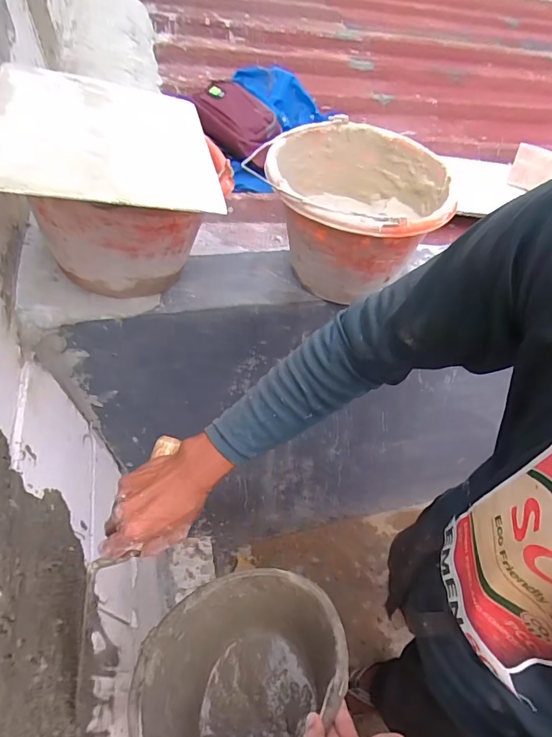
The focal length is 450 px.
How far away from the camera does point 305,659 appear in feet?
1.960

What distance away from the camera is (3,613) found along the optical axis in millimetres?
396

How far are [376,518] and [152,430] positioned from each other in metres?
0.914

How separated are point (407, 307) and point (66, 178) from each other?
296 mm

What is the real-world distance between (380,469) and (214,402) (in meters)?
0.568

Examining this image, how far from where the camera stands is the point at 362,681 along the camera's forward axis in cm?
110.0

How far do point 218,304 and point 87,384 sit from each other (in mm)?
227

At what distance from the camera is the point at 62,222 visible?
0.512 m

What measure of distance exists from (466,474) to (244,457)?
102.0cm

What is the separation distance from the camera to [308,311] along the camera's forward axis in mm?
649

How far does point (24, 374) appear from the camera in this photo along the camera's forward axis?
55.7 centimetres

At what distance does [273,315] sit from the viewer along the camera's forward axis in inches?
25.51

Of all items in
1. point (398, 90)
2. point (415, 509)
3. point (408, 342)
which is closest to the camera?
point (408, 342)

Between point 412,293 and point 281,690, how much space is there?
56.1cm

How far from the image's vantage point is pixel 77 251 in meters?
0.546

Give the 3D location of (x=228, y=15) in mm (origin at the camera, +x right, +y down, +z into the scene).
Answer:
(-148, -1199, 1643)

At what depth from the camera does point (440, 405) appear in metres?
0.930

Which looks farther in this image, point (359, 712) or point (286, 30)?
point (286, 30)

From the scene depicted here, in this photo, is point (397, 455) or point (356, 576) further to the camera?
point (356, 576)

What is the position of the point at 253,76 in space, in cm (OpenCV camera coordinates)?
(-3.7, -57.8, 94.5)

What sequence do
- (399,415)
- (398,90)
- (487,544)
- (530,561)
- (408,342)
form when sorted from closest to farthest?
(530,561) → (487,544) → (408,342) → (399,415) → (398,90)

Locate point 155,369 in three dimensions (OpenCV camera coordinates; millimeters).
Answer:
(-175, 4, 699)
